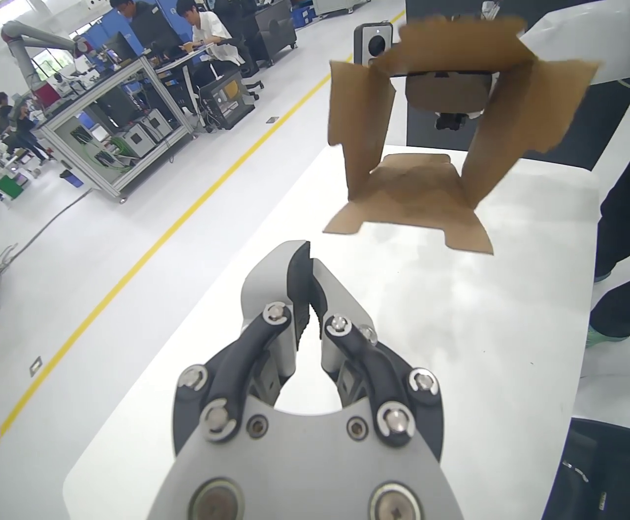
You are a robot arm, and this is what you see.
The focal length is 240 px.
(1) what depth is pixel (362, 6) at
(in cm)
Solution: About 422 centimeters
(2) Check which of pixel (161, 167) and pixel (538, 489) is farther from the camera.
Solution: Pixel (161, 167)
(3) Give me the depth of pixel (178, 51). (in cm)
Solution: About 221 centimeters
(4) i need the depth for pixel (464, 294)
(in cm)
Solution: About 35 centimeters
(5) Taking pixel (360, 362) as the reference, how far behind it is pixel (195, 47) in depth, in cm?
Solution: About 227 centimeters
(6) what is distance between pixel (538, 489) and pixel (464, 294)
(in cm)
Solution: About 24 centimeters
